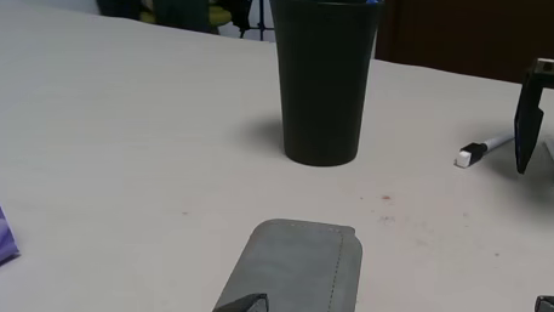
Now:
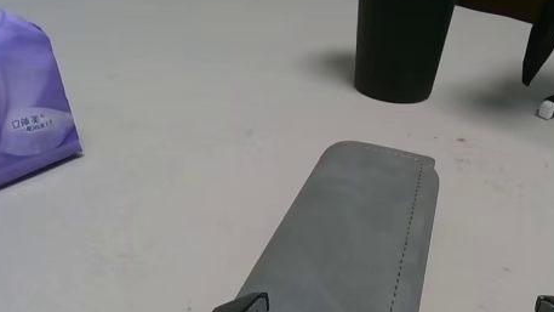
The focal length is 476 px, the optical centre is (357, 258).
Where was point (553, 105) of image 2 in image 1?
[468, 154]
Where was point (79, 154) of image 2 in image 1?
[16, 255]
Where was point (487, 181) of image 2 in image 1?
[411, 237]
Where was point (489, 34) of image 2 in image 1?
[411, 86]
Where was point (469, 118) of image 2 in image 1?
[393, 174]
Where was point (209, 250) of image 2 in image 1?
out of view
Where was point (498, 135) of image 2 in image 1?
[420, 189]
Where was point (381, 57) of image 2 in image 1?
[305, 127]
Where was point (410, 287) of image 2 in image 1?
out of view
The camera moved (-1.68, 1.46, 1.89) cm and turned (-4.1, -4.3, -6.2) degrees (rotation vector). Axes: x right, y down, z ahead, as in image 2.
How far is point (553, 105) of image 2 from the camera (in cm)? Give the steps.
In image 1: (468, 154)
Lens distortion: small
With the camera's turn undone = (468, 154) rotated by (4.1, 4.3, 6.2) degrees = (522, 130)
Shift in x = 522 - 553 = -31 px
Pixels from centre = 522 - 357 = 165 px
Depth = (focal length * move right - pixels from centre * move ahead) / shift = (476 * (-1.68) - 165 * 1.89) / (-31) = (-799.68 - 311.85) / (-31) = -1111.53 / (-31) = 35.9 cm
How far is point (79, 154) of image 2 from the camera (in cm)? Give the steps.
In image 1: (16, 255)
Lens distortion: too large to triangulate
Depth ~ 24.4 cm
